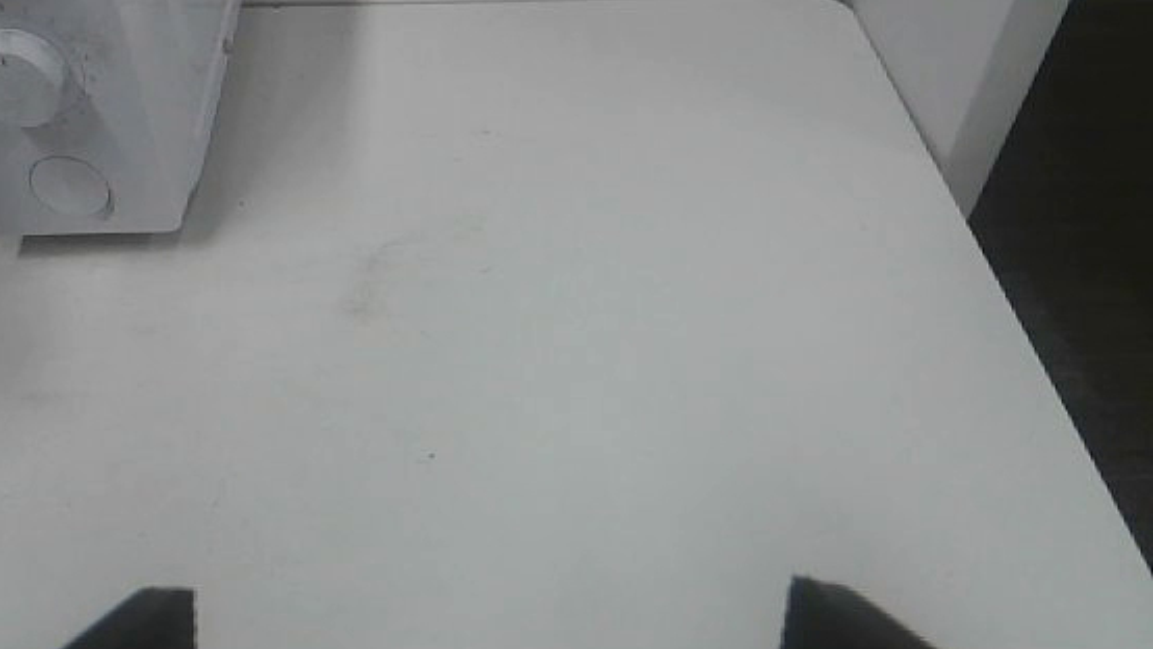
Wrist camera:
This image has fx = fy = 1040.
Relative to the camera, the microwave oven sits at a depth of 46.4 centimeters.
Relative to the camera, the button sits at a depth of 48.9 centimeters.
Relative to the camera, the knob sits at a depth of 42.6 centimeters.
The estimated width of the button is 3.5 centimeters.
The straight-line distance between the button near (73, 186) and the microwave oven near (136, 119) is 5.1 centimeters.
